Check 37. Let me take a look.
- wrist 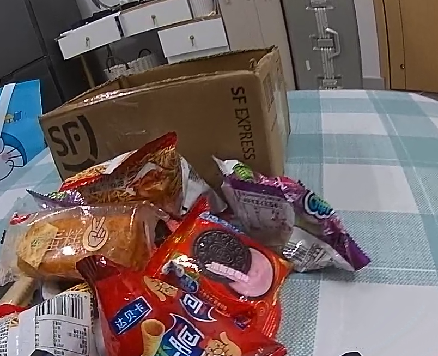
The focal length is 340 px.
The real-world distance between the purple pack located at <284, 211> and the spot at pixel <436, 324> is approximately 0.11 m.
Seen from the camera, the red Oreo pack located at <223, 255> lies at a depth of 0.16 m.
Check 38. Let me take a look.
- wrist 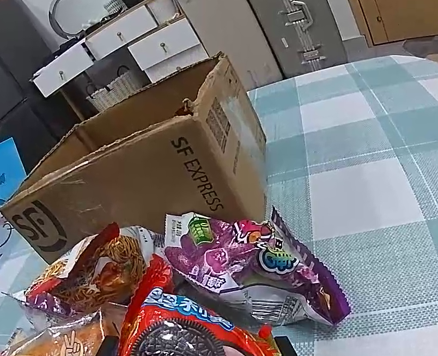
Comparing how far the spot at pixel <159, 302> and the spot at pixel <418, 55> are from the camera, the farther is the spot at pixel <418, 55>.
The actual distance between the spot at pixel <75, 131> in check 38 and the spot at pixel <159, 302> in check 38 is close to 0.31 m.
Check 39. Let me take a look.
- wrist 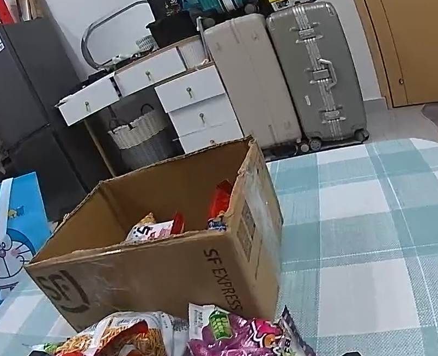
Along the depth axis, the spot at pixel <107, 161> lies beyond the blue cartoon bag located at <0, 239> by 1.66 m.
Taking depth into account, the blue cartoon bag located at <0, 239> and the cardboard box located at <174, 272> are 0.56 m apart.
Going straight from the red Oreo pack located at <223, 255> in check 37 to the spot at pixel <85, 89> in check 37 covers 2.30 m.
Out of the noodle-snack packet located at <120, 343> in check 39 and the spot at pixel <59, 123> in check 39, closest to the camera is the noodle-snack packet located at <120, 343> in check 39.
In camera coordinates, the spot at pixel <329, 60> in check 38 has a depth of 1.60 m.
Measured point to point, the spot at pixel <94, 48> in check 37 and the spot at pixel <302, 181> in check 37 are 1.89 m apart.
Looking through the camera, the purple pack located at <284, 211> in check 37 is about 0.17 m away.
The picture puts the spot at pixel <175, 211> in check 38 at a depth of 0.21 m.
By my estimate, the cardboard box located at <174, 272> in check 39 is 0.21 m from the camera.
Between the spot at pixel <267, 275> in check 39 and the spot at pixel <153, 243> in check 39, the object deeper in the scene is the spot at pixel <267, 275> in check 39.
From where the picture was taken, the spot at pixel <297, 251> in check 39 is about 0.31 m away.
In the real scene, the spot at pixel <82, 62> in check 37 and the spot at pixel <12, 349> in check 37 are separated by 2.23 m, point to point.
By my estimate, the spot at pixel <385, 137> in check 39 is 1.67 m from the camera.
